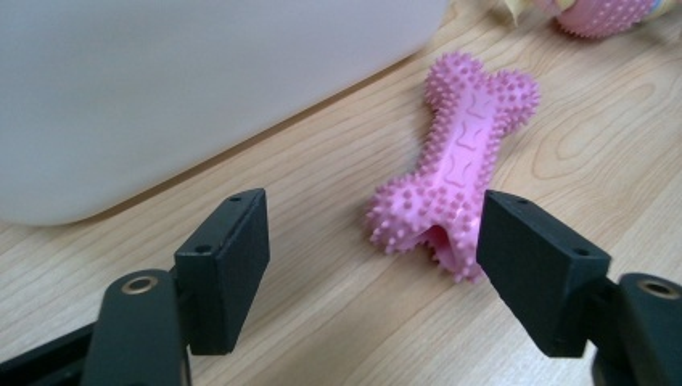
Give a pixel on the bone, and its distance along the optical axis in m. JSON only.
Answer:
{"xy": [459, 172], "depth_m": 0.144}

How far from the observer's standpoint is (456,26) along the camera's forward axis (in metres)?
0.240

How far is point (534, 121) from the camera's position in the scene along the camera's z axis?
20.1cm

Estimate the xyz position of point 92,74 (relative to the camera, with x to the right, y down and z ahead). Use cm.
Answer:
(-7.3, -3.5, 10.1)

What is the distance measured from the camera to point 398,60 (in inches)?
7.97

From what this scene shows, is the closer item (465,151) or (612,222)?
(465,151)

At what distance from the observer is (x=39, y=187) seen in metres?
0.122

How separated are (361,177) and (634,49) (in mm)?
225

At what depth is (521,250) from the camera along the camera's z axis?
8.2cm

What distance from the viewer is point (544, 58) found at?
229 mm

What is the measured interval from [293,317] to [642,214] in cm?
17.8

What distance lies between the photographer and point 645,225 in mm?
171

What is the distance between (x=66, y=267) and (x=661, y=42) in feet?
1.252

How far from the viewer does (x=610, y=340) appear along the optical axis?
0.210 feet

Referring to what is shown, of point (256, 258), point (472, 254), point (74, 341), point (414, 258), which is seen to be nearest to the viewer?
point (74, 341)

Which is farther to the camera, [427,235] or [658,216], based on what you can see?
[658,216]

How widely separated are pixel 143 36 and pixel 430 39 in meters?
0.161

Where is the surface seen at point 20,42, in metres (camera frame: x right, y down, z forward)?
(-0.078, -0.037, 0.085)
